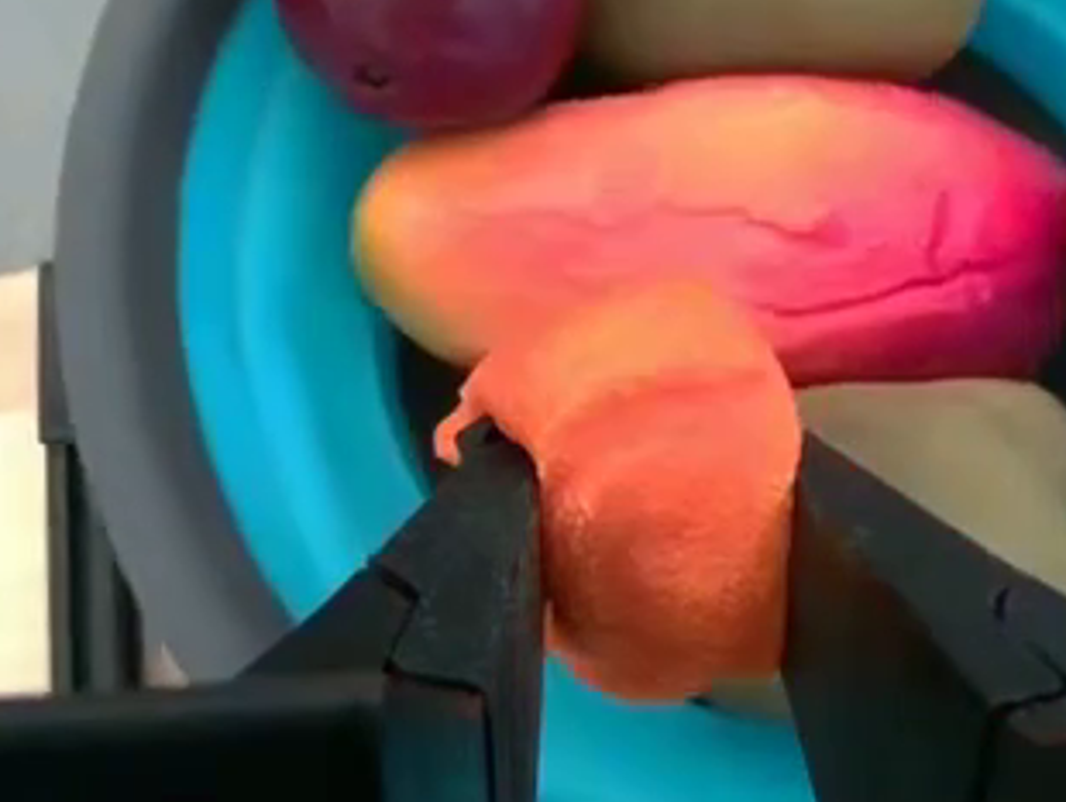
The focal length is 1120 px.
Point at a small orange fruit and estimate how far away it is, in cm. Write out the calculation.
Pixel: (644, 507)
Edge pixels: (556, 318), (764, 675)
Size in pixels = √((764 - 556)² + (675 - 318)²) = 413 px
Actual size ≈ 3.6 cm
Distance = focal length · actual size / size in pixels = 1120 · 3.6 / 413 = 9.8 cm
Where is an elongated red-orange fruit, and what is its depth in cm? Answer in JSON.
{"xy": [720, 225], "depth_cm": 16.2}
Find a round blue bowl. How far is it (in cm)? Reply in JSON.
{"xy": [238, 166], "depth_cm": 16.4}
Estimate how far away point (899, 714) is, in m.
0.07
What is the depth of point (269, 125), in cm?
16.7
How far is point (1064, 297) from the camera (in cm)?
16.7
